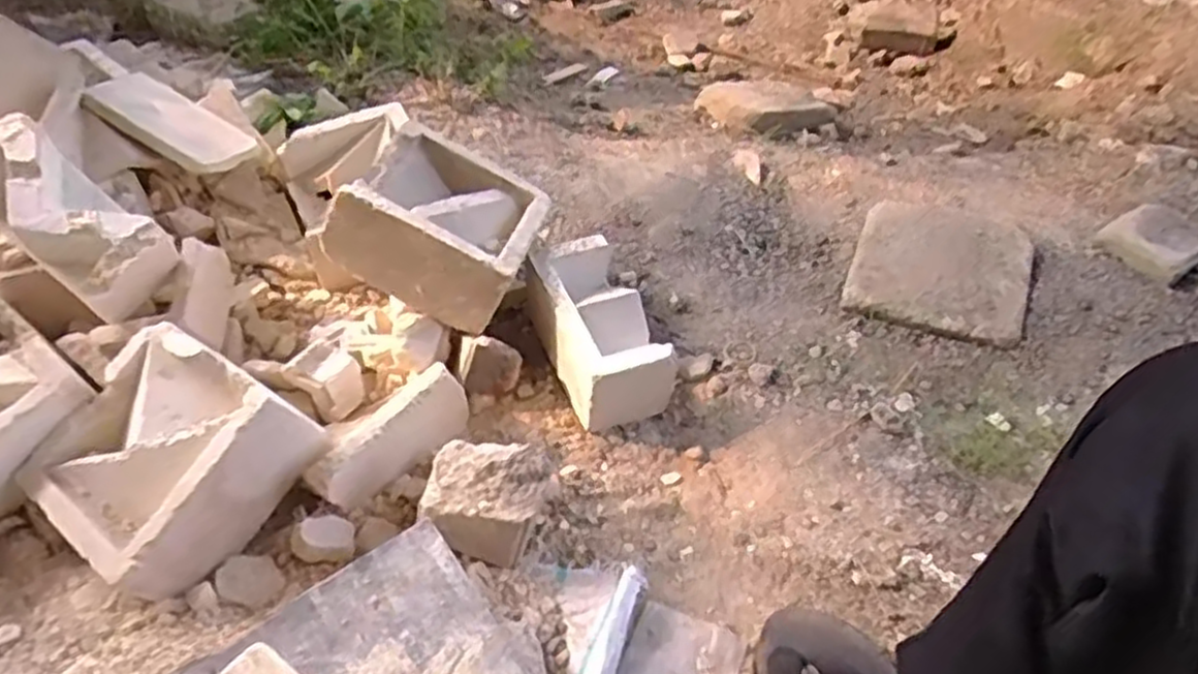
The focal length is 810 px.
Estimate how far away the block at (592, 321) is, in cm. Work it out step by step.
Edge pixels: (537, 241), (625, 424)
True span ≈ 23.2 cm
Span in pixels = √((625 − 537)² + (424 − 241)²) = 203 px
Depth = focal length × true span / span in pixels = 810 × 23.2 / 203 = 92.6 cm
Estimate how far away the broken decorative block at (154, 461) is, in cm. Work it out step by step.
Edge pixels: (260, 381), (94, 571)
True span ≈ 24.7 cm
Span in pixels = √((260 − 94)² + (571 − 381)²) = 252 px
Depth = focal length × true span / span in pixels = 810 × 24.7 / 252 = 79.4 cm
